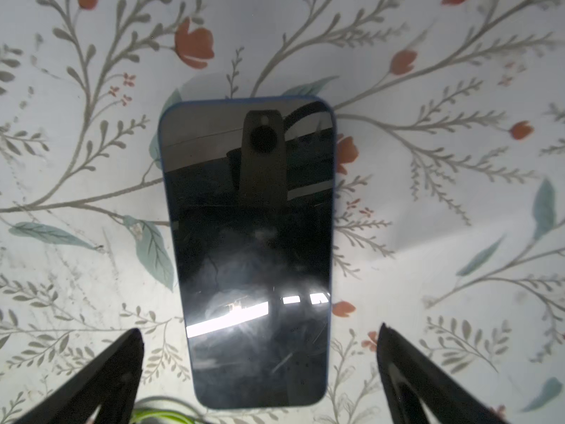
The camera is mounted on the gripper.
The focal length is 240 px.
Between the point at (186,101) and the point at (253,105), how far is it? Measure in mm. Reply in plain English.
It's about 28 millimetres.
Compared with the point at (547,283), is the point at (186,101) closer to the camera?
yep
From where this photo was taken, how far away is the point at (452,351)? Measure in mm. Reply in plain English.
About 140 millimetres from the camera.
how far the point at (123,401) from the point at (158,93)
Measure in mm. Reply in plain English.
It comes to 108 millimetres.
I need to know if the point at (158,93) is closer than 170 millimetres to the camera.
yep
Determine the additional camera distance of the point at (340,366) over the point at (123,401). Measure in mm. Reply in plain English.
Around 58 millimetres, I think.
